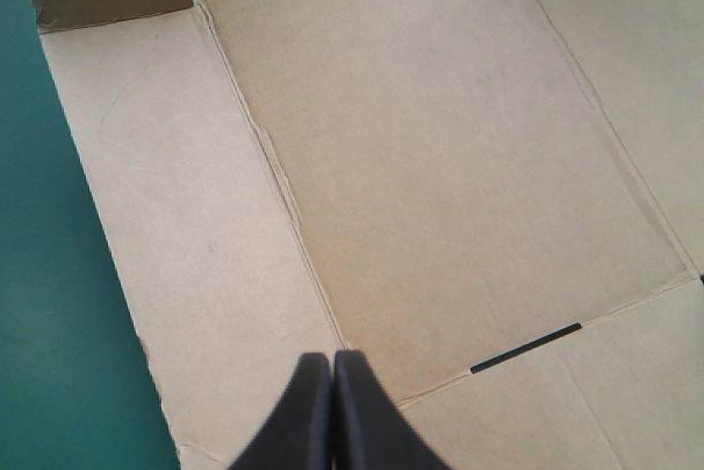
Operator: I'm the arm. In my wrist camera, how far is the teal-green cover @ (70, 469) above or below where I'm pointing (cm)?
Robot: It's 15.3 centimetres down.
Operator: State the lateral offset of the teal-green cover with respect to the gripper tips. Measure in cm.
Robot: It comes to 13.9 centimetres left.
